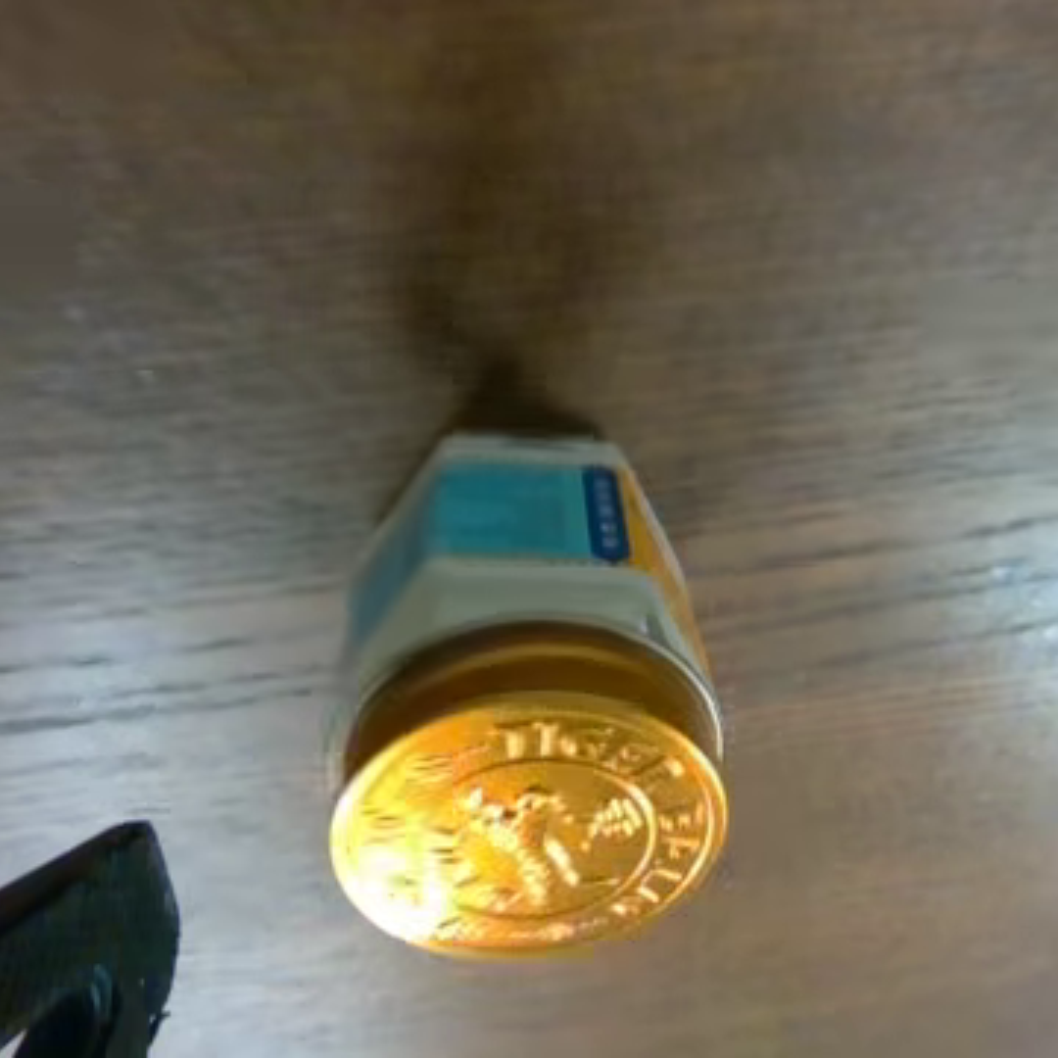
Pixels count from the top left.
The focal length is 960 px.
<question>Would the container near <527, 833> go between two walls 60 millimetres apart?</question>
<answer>yes</answer>
